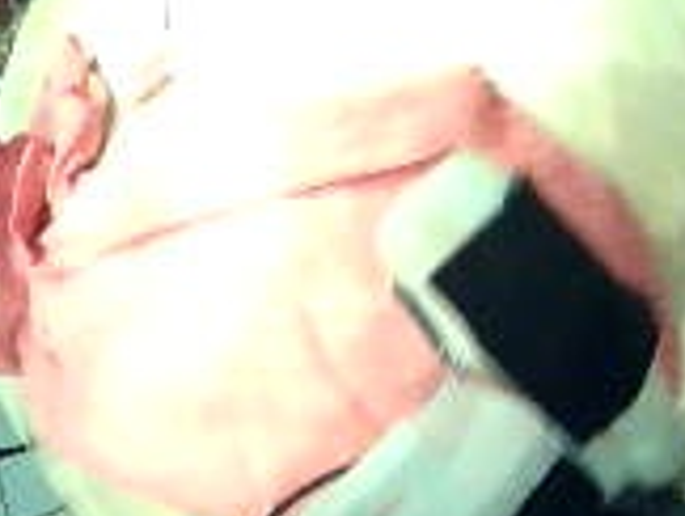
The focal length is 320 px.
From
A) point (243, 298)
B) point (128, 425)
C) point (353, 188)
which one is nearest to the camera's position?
point (353, 188)

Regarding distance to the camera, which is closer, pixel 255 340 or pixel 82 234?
pixel 255 340

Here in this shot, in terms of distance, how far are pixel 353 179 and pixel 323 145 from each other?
15mm

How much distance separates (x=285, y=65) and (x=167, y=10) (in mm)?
121

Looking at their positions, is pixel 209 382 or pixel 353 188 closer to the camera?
pixel 353 188

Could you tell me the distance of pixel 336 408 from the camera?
12.6 cm

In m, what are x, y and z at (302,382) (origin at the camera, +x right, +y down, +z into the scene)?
(-0.015, 0.050, 0.126)

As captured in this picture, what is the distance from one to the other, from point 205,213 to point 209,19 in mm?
123

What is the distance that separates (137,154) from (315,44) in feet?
0.43

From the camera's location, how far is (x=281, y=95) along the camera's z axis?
0.13 m

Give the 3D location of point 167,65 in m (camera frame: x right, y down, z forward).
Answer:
(-0.110, -0.115, 0.156)

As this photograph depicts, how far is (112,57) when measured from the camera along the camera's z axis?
0.582 feet

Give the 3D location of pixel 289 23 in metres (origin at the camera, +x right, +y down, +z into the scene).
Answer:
(-0.025, -0.113, 0.127)

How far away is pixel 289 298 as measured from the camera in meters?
0.12

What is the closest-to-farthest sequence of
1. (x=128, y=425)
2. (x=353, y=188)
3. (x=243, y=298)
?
(x=353, y=188)
(x=243, y=298)
(x=128, y=425)

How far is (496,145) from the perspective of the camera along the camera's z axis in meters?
0.09

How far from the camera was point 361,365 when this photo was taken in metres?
0.12

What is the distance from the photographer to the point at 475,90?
7.8 cm

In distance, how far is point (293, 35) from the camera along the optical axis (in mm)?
127

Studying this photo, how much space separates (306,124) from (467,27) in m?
0.08

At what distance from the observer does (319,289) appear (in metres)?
0.12

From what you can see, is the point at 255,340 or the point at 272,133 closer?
the point at 272,133

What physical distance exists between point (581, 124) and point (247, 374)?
0.16 m
